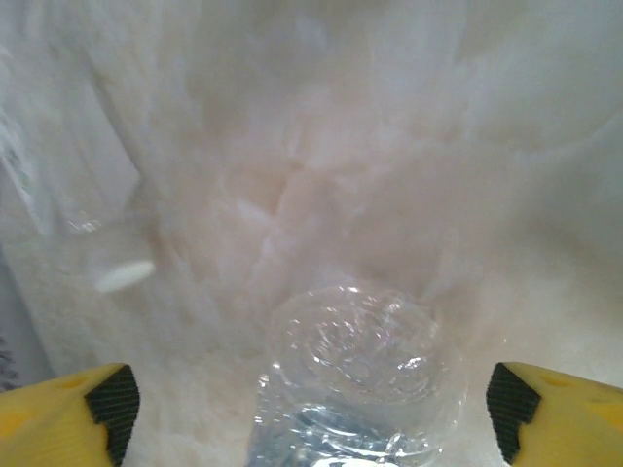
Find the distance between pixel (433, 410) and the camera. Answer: 151 mm
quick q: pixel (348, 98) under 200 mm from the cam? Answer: Yes
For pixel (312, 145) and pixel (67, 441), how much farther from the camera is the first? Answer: 89 mm
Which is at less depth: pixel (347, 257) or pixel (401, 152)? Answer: Pixel (401, 152)
